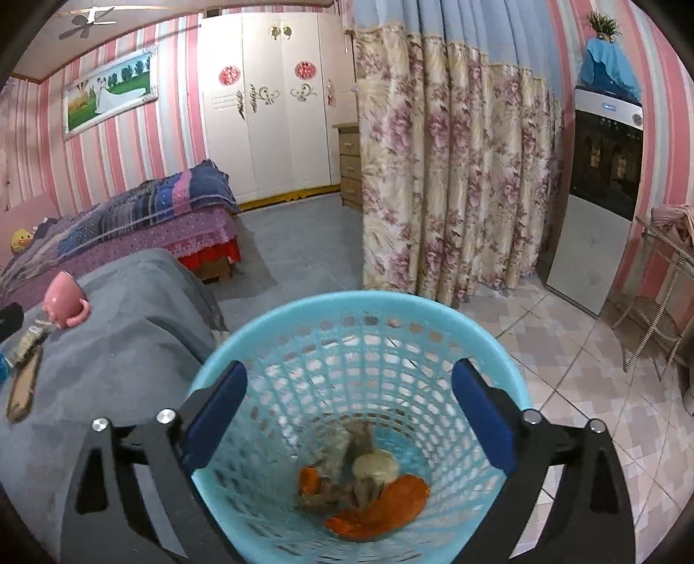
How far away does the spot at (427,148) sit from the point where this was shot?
63.5 centimetres

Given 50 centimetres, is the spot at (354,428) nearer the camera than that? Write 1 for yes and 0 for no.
1

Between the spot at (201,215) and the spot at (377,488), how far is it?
119.1 centimetres

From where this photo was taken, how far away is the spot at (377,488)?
26.2 centimetres

